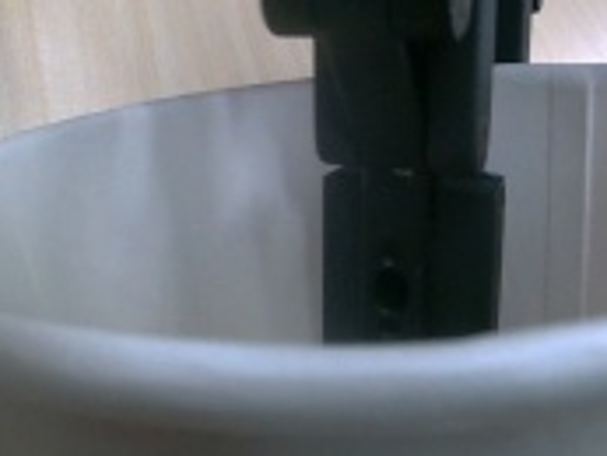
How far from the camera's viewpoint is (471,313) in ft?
0.266

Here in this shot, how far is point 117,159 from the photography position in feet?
0.365

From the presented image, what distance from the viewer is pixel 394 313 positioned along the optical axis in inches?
3.19

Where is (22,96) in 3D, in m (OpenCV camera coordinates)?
(-0.077, -0.036, 0.205)

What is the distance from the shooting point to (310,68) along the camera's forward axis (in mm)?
296

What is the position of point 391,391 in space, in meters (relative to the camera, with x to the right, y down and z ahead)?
(0.005, 0.009, 0.042)

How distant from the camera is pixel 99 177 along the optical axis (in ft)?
0.357

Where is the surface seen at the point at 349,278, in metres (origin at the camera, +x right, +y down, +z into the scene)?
(0.005, 0.005, 0.083)

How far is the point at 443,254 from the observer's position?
79mm

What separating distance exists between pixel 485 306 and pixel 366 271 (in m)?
0.013

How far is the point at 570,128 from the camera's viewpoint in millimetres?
118

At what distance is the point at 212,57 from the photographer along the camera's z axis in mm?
260

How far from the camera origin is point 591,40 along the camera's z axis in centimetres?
49.1
